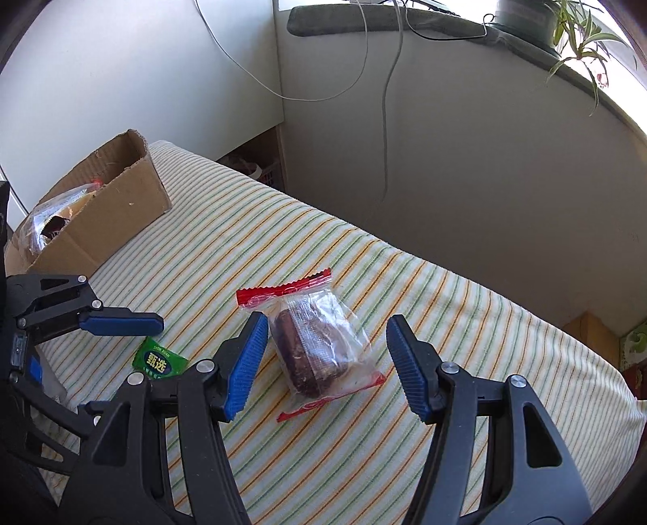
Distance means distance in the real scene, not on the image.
Now find how far the spot at pixel (451, 339) is from the spot at pixel (183, 189). Tell me briefly.
About 269 mm.
Any idea how far the spot at pixel (459, 229) is from the spot at pixel (497, 336)? Tell me briefly.
Somewhere around 404 mm.
Distance from the spot at pixel (424, 335) to the spot at pixel (427, 97)? Tell me briefly.
396 mm or so.
From this vantage point, how far off is the spot at pixel (183, 189)? Tell me briefly.
Roughly 223 mm.
Find the depth of the spot at pixel (424, 335). Tell me briefly.
Depth: 132 mm.
Is the spot at pixel (497, 336) more remote from the camera than the spot at pixel (427, 97)? (Y/N)
N
